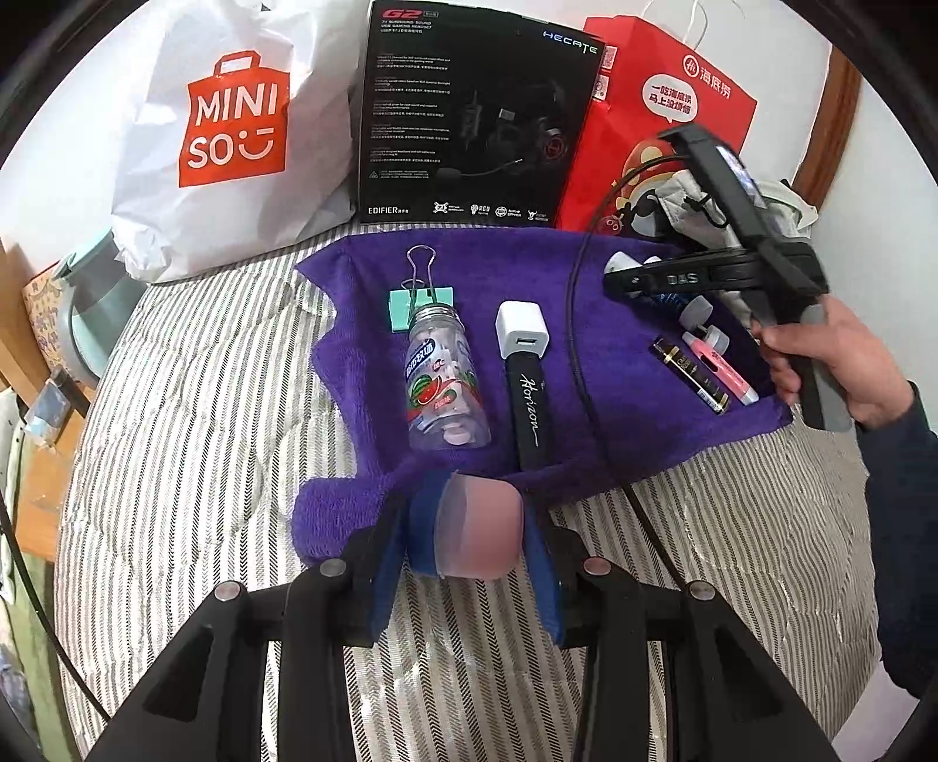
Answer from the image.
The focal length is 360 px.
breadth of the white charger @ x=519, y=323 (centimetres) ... 3.0
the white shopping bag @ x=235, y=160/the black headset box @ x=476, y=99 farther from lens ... black headset box
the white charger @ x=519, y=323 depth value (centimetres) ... 21.0
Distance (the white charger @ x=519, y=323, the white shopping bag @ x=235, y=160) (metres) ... 0.236
